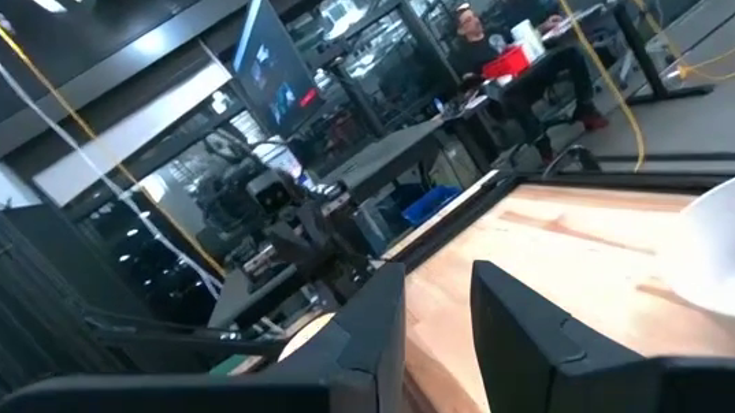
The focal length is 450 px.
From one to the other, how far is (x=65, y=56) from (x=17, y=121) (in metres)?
0.53

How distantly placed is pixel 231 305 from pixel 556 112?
10.721 feet

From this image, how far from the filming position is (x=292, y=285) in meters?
1.12

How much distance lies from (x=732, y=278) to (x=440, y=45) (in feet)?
11.41

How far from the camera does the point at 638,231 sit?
46.9 centimetres

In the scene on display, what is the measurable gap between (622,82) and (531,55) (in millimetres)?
1573

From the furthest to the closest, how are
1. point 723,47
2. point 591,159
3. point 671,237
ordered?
point 723,47 > point 591,159 > point 671,237

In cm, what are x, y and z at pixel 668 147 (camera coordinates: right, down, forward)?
(172.5, -34.1, 242.6)

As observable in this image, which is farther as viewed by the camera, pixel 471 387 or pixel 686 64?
pixel 686 64

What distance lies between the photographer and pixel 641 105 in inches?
126.55

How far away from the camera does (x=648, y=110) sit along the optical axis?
120.54 inches

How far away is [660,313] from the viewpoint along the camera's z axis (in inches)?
14.02

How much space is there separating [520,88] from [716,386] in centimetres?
283.3

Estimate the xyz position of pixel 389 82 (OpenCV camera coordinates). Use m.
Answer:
(0.179, -0.996, 3.548)

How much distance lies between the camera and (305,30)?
3.55 metres

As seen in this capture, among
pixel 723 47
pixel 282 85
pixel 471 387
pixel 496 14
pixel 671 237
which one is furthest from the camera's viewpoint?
pixel 496 14

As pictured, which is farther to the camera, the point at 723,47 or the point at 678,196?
the point at 723,47

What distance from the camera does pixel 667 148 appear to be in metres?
2.42

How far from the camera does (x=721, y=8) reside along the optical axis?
3.75m

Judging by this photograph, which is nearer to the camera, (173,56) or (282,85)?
(282,85)

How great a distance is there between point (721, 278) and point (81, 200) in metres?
3.72

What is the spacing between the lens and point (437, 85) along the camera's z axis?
345.9 cm

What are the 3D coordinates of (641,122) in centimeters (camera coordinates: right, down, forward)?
(189.4, -58.2, 294.1)
